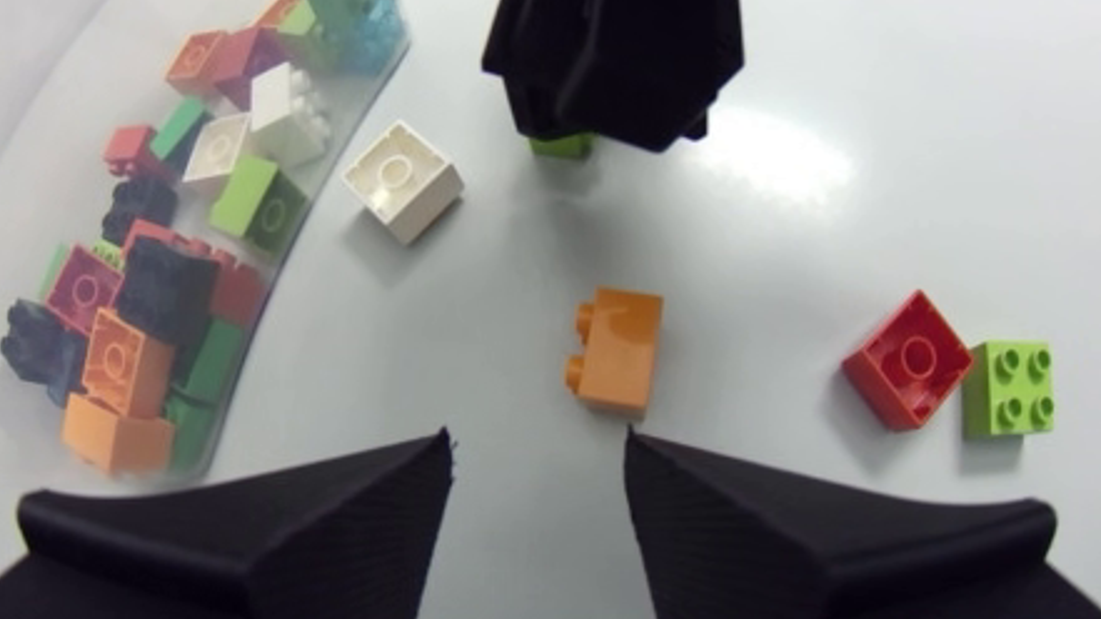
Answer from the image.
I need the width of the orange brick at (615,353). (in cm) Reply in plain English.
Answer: A grasp on the orange brick at (615,353) requires a jaw opening of about 2.1 cm.
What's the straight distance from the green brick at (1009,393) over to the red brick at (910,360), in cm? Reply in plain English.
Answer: From the green brick at (1009,393) to the red brick at (910,360) it is 4.1 cm.
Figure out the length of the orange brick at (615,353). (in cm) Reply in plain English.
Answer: Along its longest axis, the orange brick at (615,353) measures 3.5 cm.
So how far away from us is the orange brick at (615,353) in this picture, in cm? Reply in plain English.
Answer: In this image, the depth of the orange brick at (615,353) is roughly 15.7 cm.
